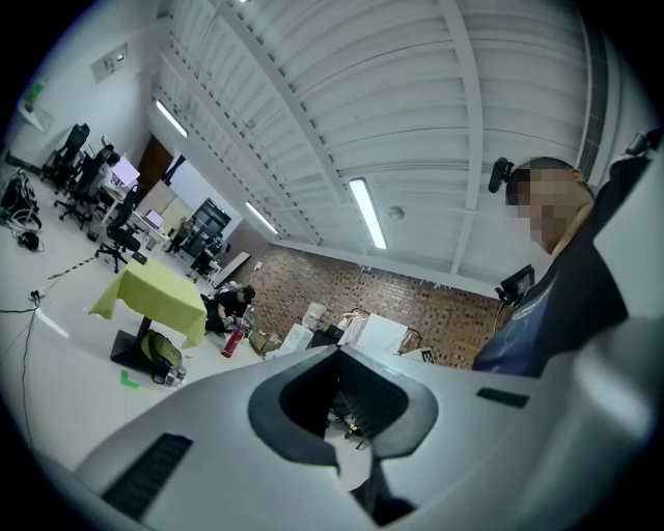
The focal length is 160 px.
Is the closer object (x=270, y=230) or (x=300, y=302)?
(x=300, y=302)

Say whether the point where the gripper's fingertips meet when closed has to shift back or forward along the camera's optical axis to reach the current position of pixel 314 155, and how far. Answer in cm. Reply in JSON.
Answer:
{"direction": "forward", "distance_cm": 162.3}

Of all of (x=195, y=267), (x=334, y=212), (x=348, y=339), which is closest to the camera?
(x=348, y=339)

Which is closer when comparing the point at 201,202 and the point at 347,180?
the point at 347,180

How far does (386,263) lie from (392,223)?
2.749ft

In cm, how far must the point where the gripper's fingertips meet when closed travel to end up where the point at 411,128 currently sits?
186.7

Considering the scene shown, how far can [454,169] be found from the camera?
4.059 ft

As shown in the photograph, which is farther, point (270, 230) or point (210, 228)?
point (210, 228)

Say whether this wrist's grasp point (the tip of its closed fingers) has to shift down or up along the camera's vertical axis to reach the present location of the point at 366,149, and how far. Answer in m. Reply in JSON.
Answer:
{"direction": "up", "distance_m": 1.411}

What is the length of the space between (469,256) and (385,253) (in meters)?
1.515

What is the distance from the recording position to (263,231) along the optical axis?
500.0 centimetres

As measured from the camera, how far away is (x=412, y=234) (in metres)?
2.367

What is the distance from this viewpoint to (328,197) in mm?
2648

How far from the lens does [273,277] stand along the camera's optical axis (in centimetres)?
421.2

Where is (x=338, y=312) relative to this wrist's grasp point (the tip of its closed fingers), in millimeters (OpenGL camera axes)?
(64, -804, -2690)

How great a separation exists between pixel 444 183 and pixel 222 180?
5038 mm

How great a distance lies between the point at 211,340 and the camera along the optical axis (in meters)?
1.803

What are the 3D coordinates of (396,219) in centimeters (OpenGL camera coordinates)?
(73.1, 55.0, -174.4)

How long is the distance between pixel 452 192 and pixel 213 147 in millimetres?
4877

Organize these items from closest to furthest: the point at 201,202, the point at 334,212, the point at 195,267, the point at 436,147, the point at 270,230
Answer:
the point at 436,147 < the point at 334,212 < the point at 195,267 < the point at 270,230 < the point at 201,202

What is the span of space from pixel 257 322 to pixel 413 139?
4420 mm

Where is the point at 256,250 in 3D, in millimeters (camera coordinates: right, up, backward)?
(-2942, 582, -5562)

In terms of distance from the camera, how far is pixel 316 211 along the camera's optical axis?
317.7 centimetres

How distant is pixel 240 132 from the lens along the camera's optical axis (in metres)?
2.030

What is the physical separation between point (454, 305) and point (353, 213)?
2.202 meters

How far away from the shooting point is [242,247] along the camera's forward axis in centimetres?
642.7

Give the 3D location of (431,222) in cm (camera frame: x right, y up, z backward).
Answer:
(135.2, 61.2, -197.0)
